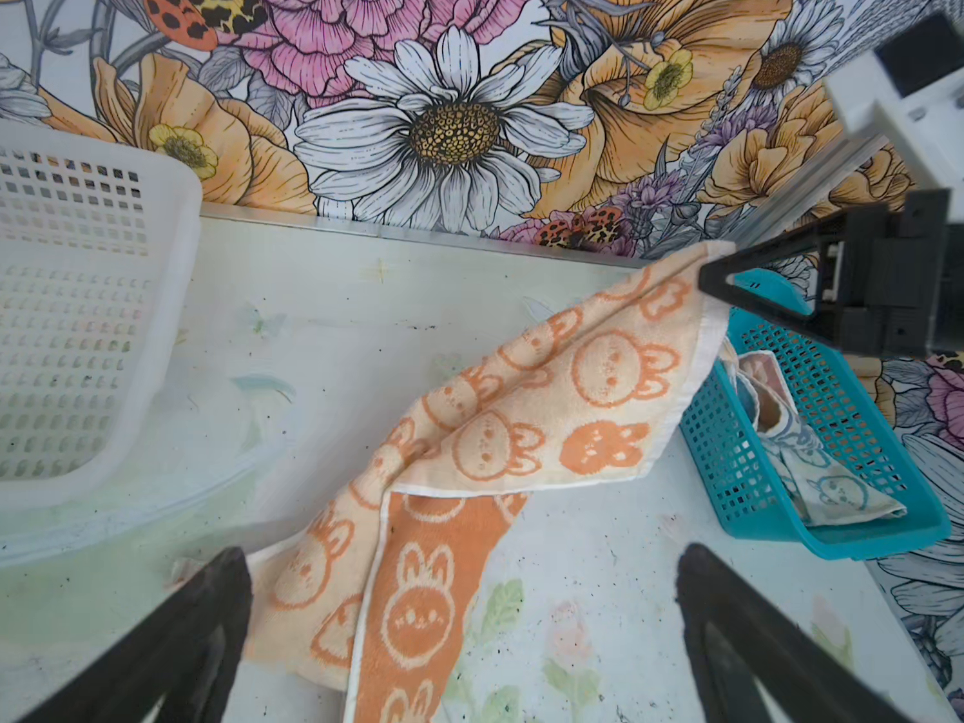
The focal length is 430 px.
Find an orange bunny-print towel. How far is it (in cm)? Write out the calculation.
Pixel: (566, 411)
Edges: (308, 678), (677, 252)
Size in the image = sqrt((677 - 308)^2 + (678 - 252)^2) = 564 px
True size: about 35.3 cm
Depth = focal length * true size / size in the image = 430 * 35.3 / 564 = 26.9 cm
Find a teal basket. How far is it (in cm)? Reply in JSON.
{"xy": [750, 499], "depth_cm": 45.1}
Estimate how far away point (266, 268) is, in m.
0.462
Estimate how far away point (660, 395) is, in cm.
28.2
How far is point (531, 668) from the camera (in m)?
0.350
